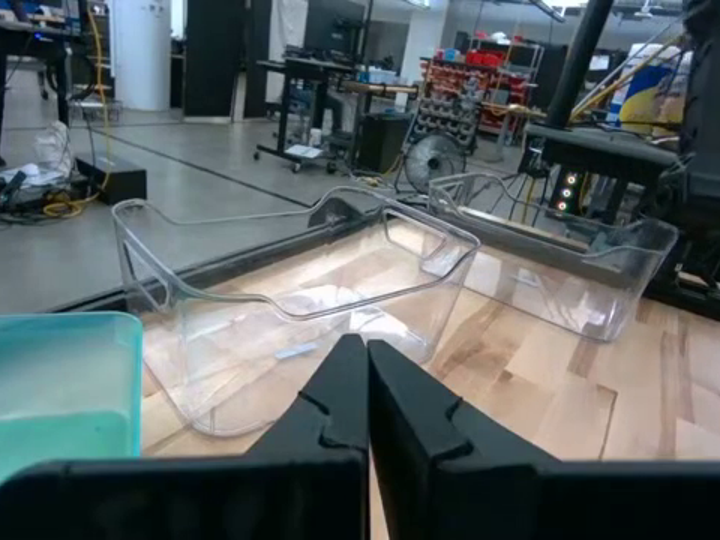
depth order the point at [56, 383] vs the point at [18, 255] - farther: The point at [18, 255].
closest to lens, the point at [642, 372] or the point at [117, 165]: The point at [642, 372].
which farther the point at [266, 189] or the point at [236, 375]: The point at [266, 189].
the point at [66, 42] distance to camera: 2.42 meters.
